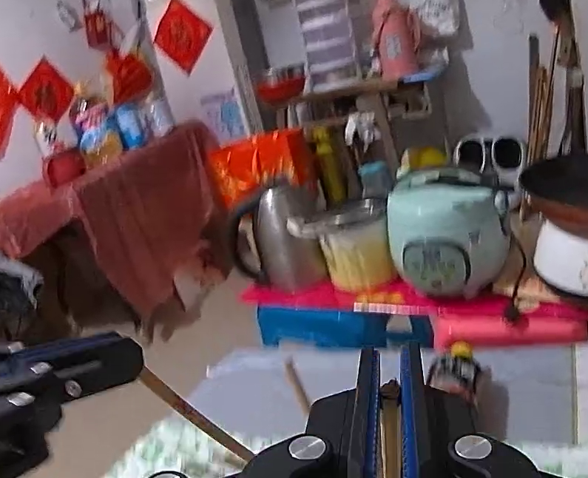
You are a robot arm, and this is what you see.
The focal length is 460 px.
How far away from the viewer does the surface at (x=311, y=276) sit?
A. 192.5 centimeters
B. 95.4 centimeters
B.
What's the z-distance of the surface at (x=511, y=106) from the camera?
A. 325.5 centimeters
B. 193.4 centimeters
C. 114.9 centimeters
B.
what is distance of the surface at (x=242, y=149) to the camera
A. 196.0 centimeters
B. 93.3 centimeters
A.
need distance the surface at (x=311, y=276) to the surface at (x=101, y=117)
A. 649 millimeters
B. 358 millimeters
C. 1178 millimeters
C.
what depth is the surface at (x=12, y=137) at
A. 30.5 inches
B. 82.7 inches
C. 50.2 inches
B.
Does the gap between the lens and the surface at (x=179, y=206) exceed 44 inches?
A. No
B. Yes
B.
